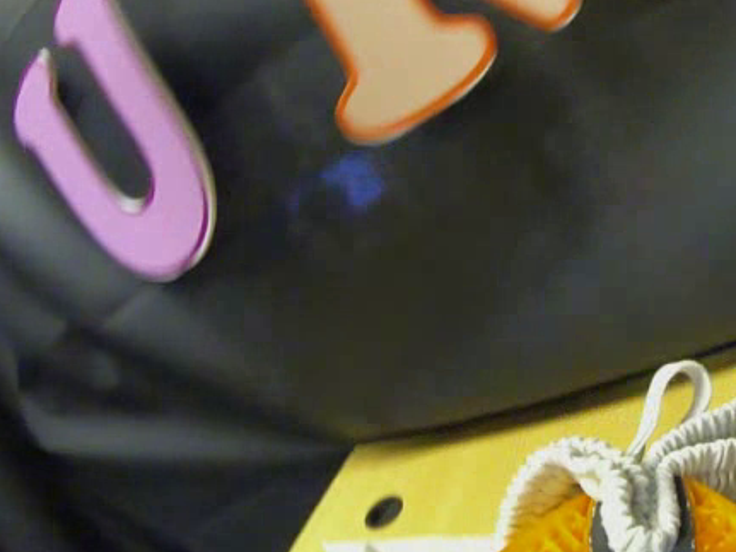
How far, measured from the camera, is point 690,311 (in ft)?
1.13

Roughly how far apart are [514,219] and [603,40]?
0.473 feet

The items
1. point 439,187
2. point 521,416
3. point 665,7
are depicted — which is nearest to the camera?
point 665,7

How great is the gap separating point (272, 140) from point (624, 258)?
26.7 centimetres

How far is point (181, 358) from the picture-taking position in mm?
543

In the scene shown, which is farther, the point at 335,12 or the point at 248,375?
the point at 248,375

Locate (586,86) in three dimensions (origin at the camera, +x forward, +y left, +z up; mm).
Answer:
(287, -121, 129)

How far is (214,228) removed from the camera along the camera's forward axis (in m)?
0.44

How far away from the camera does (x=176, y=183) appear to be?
42.1 cm

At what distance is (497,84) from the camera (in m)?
0.31

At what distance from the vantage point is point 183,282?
1.612ft

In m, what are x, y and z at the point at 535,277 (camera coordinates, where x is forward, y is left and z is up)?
(0.372, -0.118, -0.002)

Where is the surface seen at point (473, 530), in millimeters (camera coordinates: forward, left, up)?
(379, -61, -221)

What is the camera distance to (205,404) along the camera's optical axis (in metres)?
0.57

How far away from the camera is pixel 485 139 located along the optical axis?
0.33 meters

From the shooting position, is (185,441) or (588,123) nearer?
(588,123)

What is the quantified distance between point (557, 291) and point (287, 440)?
36.4cm

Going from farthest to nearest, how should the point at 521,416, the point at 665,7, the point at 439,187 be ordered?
the point at 521,416 > the point at 439,187 > the point at 665,7

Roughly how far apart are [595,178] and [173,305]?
400 mm

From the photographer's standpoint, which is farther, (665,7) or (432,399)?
(432,399)

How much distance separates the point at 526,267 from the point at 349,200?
0.450 ft

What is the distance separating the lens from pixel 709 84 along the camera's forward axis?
0.26 m

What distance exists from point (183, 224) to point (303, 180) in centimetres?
12.7
